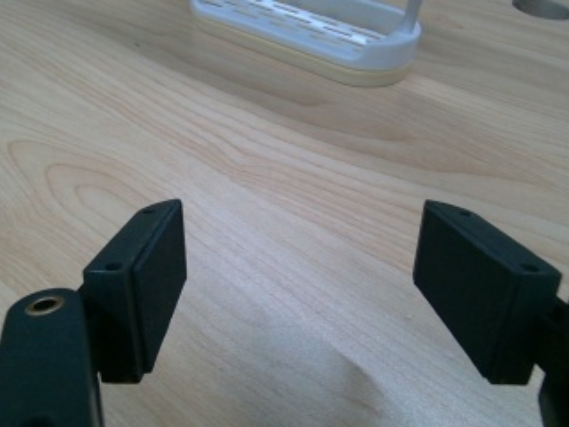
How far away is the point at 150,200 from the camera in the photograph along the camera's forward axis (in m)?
0.164

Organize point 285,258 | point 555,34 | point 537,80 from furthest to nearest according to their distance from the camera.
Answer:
point 555,34 → point 537,80 → point 285,258

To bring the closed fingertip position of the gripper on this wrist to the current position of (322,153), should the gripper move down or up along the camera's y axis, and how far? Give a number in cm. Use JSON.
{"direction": "up", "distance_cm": 3.6}

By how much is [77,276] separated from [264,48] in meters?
0.185

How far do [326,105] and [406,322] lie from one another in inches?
5.17

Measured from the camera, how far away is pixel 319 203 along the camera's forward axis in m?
0.169

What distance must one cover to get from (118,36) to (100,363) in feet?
0.846

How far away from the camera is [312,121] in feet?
0.683

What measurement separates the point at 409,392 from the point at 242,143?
0.428 feet

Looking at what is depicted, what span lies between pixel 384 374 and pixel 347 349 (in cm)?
1.3

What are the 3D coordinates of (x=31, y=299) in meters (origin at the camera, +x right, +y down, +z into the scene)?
(-0.043, 0.015, 0.064)

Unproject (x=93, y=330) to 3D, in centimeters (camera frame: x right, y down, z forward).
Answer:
(-3.3, 2.0, 6.6)

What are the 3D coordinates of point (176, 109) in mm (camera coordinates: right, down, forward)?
(-59, -57, 209)

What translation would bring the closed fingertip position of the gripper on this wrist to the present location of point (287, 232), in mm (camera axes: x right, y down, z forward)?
(-3, 1, 44)

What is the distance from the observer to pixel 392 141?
0.201 m

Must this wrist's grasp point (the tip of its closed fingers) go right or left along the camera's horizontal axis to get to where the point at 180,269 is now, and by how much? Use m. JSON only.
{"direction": "left", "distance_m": 0.031}

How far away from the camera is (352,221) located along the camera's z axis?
0.163 metres

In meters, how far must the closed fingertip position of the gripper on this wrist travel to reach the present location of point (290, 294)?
0.034

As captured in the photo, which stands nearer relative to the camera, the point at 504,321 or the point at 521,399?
the point at 504,321

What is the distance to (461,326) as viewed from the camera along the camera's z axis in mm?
83

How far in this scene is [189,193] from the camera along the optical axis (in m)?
0.168

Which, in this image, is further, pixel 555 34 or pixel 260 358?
pixel 555 34

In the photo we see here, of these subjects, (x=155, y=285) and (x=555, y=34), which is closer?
(x=155, y=285)

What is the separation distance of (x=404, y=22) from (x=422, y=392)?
0.646 ft

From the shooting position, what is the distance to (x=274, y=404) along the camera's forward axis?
0.114 metres

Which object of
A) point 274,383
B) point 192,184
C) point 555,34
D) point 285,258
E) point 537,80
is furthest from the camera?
point 555,34

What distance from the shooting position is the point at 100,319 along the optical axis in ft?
0.221
